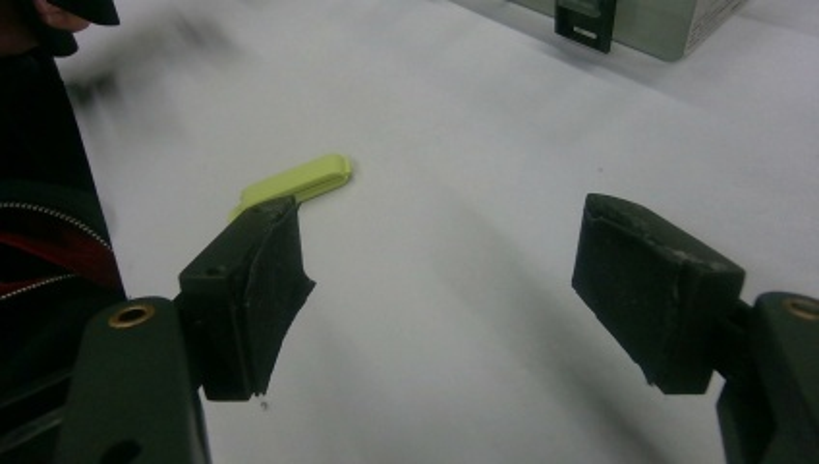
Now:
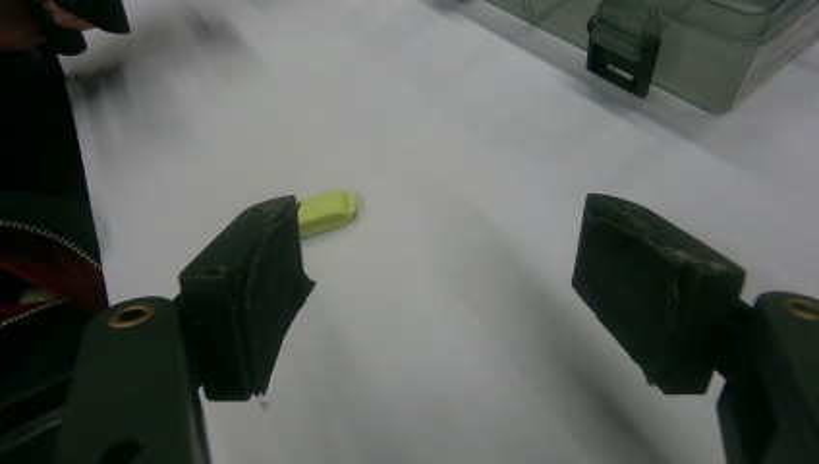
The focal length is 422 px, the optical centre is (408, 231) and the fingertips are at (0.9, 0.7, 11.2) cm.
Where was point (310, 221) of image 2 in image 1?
[308, 183]
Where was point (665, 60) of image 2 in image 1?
[623, 19]
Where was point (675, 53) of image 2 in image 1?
[631, 13]
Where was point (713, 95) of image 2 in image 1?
[667, 46]
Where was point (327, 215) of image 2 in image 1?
[324, 177]
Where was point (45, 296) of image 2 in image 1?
[52, 271]
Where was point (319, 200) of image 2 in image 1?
[316, 163]
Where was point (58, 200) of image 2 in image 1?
[65, 188]
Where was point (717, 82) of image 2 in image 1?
[669, 33]
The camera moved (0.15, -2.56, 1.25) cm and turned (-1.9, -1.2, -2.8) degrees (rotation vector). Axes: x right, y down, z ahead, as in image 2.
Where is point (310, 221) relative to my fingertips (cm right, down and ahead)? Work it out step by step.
Same point in image 1: (308, 183)
Lens distortion: small
Without the rotation = (308, 183) rotated by (1.9, 1.2, 2.8) degrees = (320, 164)
Shift in y = 164 - 221 = -57 px
Pixels from centre = 164 - 231 = -67 px
Depth = (focal length · move down - pixels from centre · move ahead) / shift = (422 · (-2.56) - (-67) · 1.25) / (-57) = (-1080.32 - (-83.75)) / (-57) = -996.57 / (-57) = 17.5 cm
Right of the camera = (x - centre x) · depth / focal length = (310 - 408) · 17.5 / 422 = -4.1 cm
Down from the camera = (y - centre y) · depth / focal length = (221 - 231) · 17.5 / 422 = -0.4 cm
Offset = (right, down, depth) - fingertips = (-4.1, -0.4, 17.5) - (0.9, 0.7, 11.2) = (-5.0, -1.1, 6.3) cm
Between the fingers? no
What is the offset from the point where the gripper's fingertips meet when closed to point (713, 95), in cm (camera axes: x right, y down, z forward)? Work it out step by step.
Same point in image 1: (667, 46)
Lens distortion: small
Without the rotation = (667, 46) rotated by (1.9, 1.2, 2.8) degrees = (693, 40)
Shift in y = 40 - 95 = -55 px
Pixels from centre = 40 - 231 = -191 px
Depth = (focal length · move down - pixels from centre · move ahead) / shift = (422 · (-2.56) - (-191) · 1.25) / (-55) = (-1080.32 - (-238.75)) / (-55) = -841.57 / (-55) = 15.3 cm
Right of the camera ≈ 11.2 cm
Down from the camera ≈ -5.0 cm
Offset = (right, down, depth) - fingertips = (11.2, -5.0, 15.3) - (0.9, 0.7, 11.2) = (10.3, -5.7, 4.1) cm
Between the fingers? no
